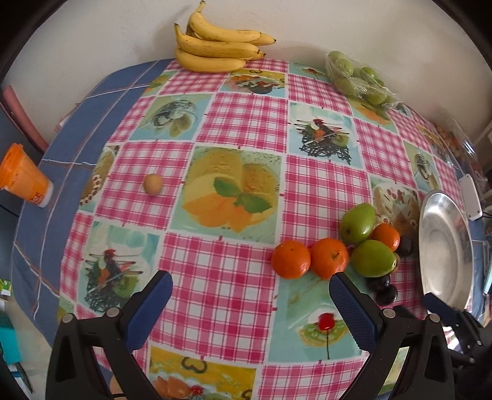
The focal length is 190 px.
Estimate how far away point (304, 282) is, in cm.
18.2
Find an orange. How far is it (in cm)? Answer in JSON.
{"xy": [291, 257], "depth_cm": 16.2}
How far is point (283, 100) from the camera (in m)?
0.276
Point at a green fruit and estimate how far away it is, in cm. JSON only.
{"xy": [373, 258], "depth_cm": 15.4}
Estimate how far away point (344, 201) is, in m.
0.217
